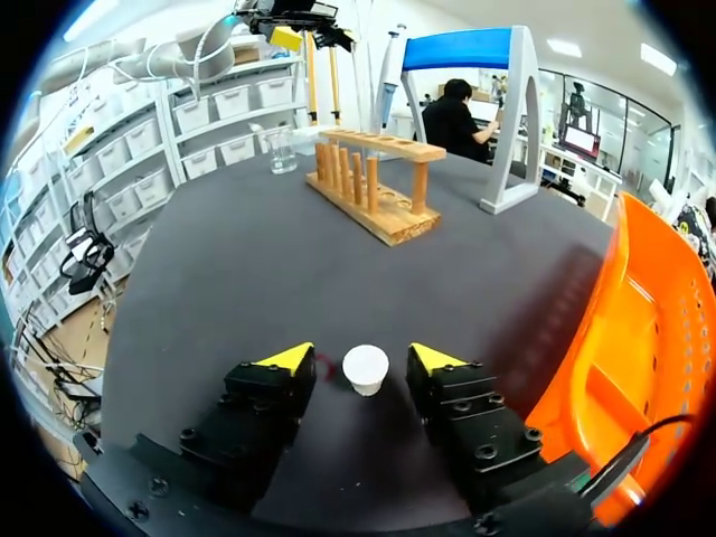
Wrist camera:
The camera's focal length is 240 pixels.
Prompt: Out of point (530, 234) and point (517, 379), which is closer in?
Response: point (517, 379)

Prompt: Which is closer to where the photo was taken from, point (217, 91) or point (324, 189)?
Response: point (324, 189)

Prompt: What's the camera's distance to point (323, 159) in meters?
Response: 0.313

Prompt: Guess how far point (378, 204) is from the lens. Use meters.
Response: 0.263

Prompt: So how far is point (323, 159) from point (217, 91) in meters?
Response: 2.167

Prompt: how far point (324, 189) from point (530, 234)
Use meters.
Response: 0.276

